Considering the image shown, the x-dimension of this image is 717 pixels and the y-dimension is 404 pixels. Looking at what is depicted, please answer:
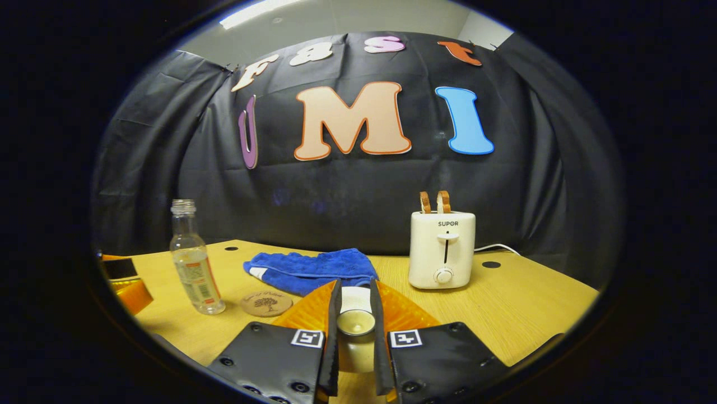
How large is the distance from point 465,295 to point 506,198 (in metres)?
0.391

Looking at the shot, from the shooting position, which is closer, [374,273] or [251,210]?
[374,273]

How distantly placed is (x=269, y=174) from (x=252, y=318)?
575 millimetres

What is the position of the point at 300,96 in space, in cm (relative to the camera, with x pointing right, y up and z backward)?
(-23.5, 50.2, -56.1)

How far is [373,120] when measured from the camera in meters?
0.515

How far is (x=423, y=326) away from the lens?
68 millimetres

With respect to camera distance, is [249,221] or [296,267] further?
[249,221]

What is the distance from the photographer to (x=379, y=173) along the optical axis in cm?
53.2

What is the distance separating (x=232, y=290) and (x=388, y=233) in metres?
0.475

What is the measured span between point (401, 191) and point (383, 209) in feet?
0.277

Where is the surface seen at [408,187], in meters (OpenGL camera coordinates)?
(0.148, 0.065, -0.519)

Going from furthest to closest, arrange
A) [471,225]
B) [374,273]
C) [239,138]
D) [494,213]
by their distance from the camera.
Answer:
[239,138] → [494,213] → [374,273] → [471,225]

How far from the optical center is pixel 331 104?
535 millimetres

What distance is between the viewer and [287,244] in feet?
2.158

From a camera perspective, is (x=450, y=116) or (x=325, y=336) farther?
(x=450, y=116)

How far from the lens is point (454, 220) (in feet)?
0.906

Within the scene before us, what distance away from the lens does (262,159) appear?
24.18 inches

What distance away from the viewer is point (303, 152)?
568 millimetres

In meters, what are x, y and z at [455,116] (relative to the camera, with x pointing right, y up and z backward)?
(0.320, 0.339, -0.455)

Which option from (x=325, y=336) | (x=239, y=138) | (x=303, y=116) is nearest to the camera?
(x=325, y=336)

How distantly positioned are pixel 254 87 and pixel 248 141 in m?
0.406

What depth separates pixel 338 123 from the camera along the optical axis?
0.536 metres

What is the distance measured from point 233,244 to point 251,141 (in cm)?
49.8
